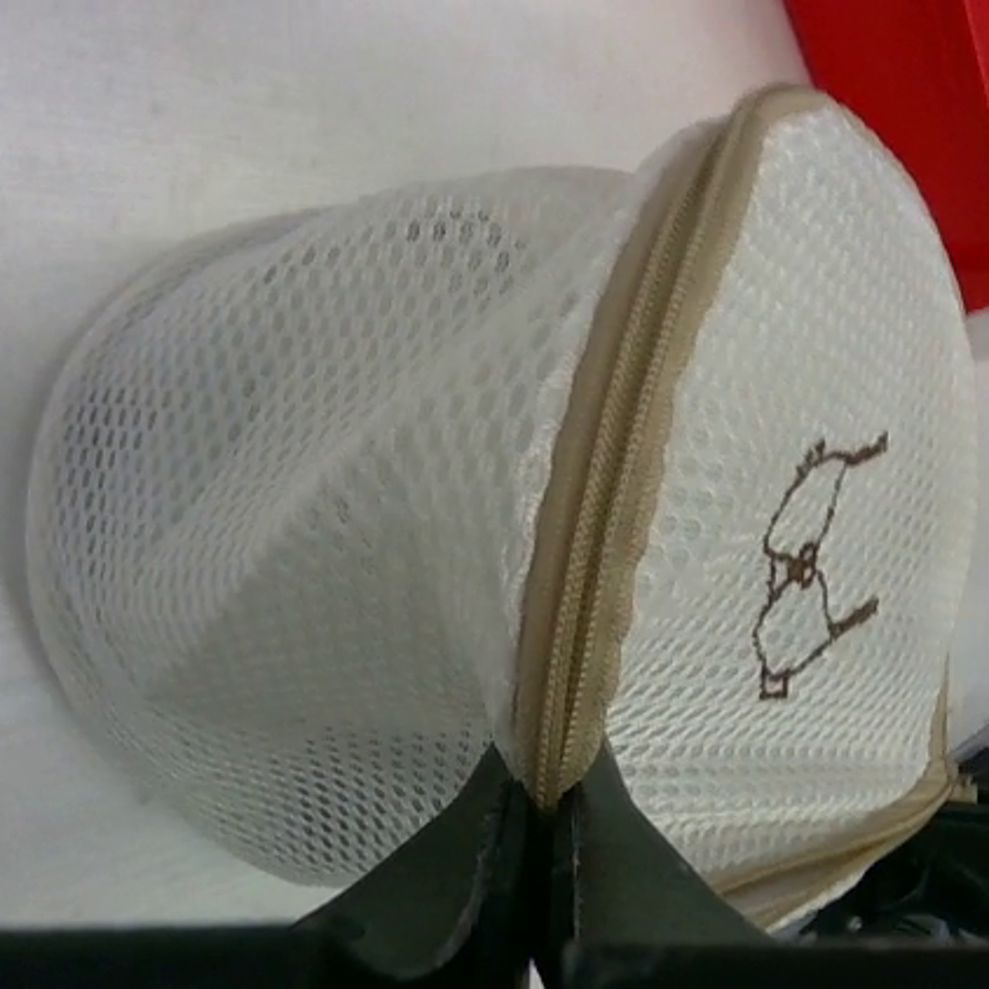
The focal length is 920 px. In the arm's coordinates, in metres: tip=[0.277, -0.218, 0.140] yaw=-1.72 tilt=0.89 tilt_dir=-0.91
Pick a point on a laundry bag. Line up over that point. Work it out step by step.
Laundry bag: pixel (533, 462)
Where the gripper would land: (263, 567)
Offset right in the image ≈ -0.020 m (measured in the arm's xy plane; from this camera angle, the point appears right of the landing spot)
Offset up in the image ≈ 0.046 m
Image right, in the arm's axes = (cos(yaw), sin(yaw)) = (cos(-1.72), sin(-1.72)) = (-0.149, -0.989)
Image up, in the arm's axes = (-sin(yaw), cos(yaw)) = (0.989, -0.149)
Move = offset right × image right + offset up × image up = -0.020 × (-0.149, -0.989) + 0.046 × (0.989, -0.149) = (0.048, 0.013) m
Target = tip + move = (0.277, -0.218) + (0.048, 0.013) = (0.325, -0.205) m
Distance to move = √(0.048² + 0.013²) = 0.050 m
Lined up to begin with (within 0.02 m)? 0.050 ≥ 0.02, so no
